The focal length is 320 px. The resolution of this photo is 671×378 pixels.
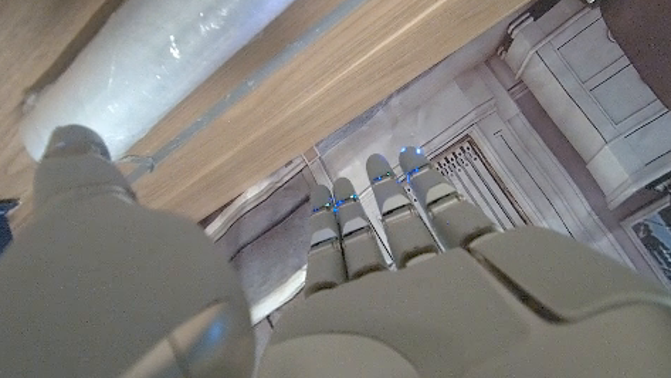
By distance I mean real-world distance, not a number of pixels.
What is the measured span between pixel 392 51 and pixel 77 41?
0.28 m

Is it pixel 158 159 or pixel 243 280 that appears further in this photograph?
pixel 243 280

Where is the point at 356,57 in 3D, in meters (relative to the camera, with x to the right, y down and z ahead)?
(0.021, -0.119, 0.314)

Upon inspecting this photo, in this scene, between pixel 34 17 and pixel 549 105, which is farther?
pixel 549 105

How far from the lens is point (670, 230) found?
1.353 ft

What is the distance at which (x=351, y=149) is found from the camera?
1.760 feet

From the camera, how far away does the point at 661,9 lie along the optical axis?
0.41 m

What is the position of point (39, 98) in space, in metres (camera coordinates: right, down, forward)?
(-0.158, -0.044, 0.162)

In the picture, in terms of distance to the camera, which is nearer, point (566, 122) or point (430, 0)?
point (430, 0)

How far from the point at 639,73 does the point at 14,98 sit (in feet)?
2.02

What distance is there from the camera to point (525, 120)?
0.46m

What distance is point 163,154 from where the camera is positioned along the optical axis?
28.9cm

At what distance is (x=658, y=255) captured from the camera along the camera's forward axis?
16.38 inches

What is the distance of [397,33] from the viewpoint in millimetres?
315

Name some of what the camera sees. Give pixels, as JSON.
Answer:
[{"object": "plastic wrap", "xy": [193, 17]}]

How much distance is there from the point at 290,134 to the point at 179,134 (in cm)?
17.4

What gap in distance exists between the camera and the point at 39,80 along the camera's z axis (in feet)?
0.51

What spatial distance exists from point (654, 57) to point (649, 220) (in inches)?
7.42
